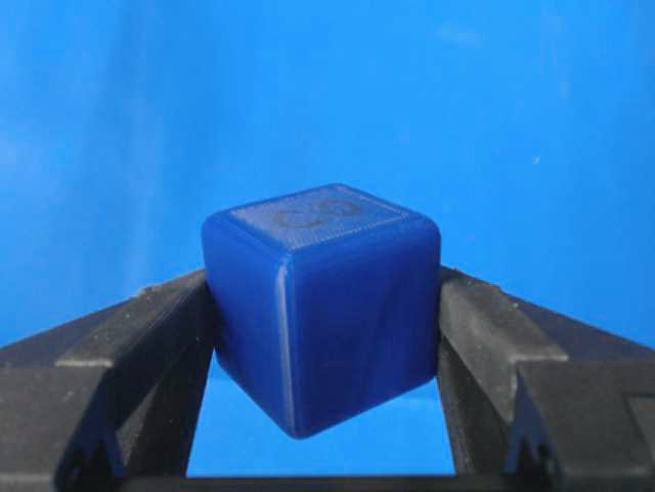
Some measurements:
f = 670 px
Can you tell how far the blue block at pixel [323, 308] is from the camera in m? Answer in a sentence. Looking through the camera, the blue block at pixel [323, 308] is about 0.120 m away.
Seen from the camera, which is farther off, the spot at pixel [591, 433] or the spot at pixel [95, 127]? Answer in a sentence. Of the spot at pixel [591, 433] and the spot at pixel [95, 127], the more remote from the camera is the spot at pixel [95, 127].
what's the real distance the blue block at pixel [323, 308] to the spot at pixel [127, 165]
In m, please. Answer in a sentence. Measured in 3D, the distance from the blue block at pixel [323, 308] to the spot at pixel [127, 165] is 0.268 m.
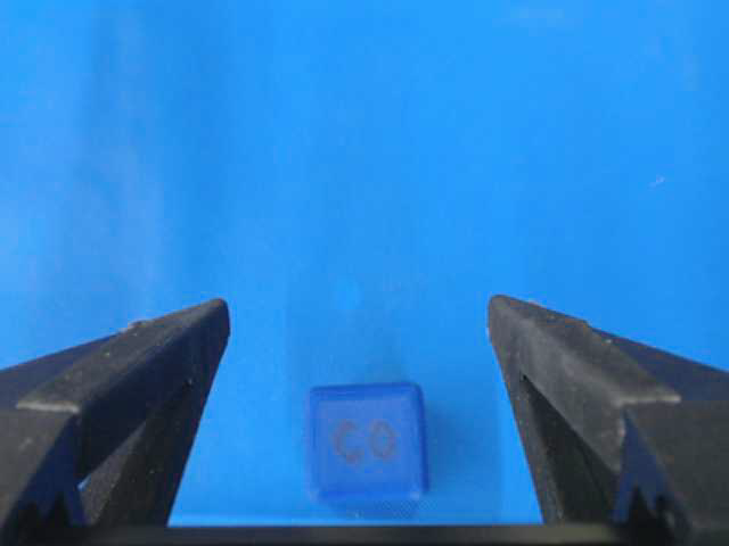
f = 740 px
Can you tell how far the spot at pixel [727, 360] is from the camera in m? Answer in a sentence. Looking through the camera, the spot at pixel [727, 360] is about 0.289 m away.
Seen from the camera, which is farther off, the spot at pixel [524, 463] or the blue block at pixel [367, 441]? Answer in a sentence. Of the spot at pixel [524, 463] and the blue block at pixel [367, 441], the more remote from the camera is the spot at pixel [524, 463].
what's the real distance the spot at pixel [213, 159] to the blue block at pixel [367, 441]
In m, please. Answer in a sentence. Measured in 3D, the distance from the spot at pixel [213, 159] to the blue block at pixel [367, 441] is 0.154 m.
